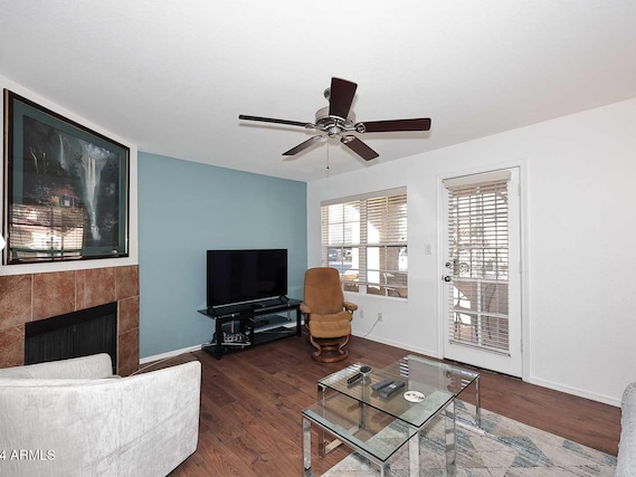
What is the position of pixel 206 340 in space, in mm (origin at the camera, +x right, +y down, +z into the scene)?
(-1458, 1338, 4027)

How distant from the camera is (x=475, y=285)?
3144mm

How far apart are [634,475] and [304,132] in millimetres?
2943

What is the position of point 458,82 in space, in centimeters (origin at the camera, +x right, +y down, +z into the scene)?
(97, -107, 200)

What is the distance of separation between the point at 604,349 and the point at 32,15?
169 inches

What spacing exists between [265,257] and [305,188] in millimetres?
1537

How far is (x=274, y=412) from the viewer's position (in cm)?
243

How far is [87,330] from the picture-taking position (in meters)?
2.71

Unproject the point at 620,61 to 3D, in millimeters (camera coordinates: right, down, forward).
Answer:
(1864, -1085, 1751)

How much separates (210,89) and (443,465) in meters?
2.90

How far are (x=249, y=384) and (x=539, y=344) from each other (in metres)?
2.75

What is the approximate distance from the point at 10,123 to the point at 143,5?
4.54 feet

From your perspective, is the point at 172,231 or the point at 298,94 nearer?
the point at 298,94

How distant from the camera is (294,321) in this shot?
4707 millimetres

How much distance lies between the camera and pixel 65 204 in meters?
2.46

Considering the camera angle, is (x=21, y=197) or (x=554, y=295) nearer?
(x=21, y=197)

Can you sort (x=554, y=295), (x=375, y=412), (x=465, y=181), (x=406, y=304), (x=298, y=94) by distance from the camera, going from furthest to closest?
1. (x=406, y=304)
2. (x=465, y=181)
3. (x=554, y=295)
4. (x=298, y=94)
5. (x=375, y=412)

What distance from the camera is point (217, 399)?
2662 mm

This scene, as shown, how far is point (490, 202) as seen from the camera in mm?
3030

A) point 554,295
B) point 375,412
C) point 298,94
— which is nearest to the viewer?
point 375,412

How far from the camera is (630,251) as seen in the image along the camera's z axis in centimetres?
224

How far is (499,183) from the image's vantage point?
297 centimetres

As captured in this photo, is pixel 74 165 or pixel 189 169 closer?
pixel 74 165
